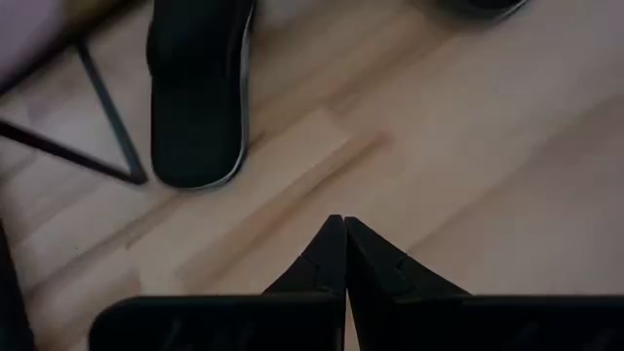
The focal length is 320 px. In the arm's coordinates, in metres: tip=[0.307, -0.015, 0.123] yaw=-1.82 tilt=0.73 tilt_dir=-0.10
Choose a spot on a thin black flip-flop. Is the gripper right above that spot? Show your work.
Thin black flip-flop: at (200, 28)
Spot straight below the gripper: (352, 269)
Offset right in the image ≈ -0.135 m
Offset up in the image ≈ 0.223 m
Image right, in the arm's axes = (cos(yaw), sin(yaw)) = (cos(-1.82), sin(-1.82)) = (-0.247, -0.969)
Image up, in the arm's axes = (-sin(yaw), cos(yaw)) = (0.969, -0.247)
Move = offset right × image right + offset up × image up = -0.135 × (-0.247, -0.969) + 0.223 × (0.969, -0.247) = (0.249, 0.076) m
Goal = tip + move = (0.307, -0.015) + (0.249, 0.076) = (0.556, 0.061) m
Distance to move = √(0.249² + 0.076²) = 0.260 m
Lined up (within 0.02 m)? 0.260 ≥ 0.02, so no
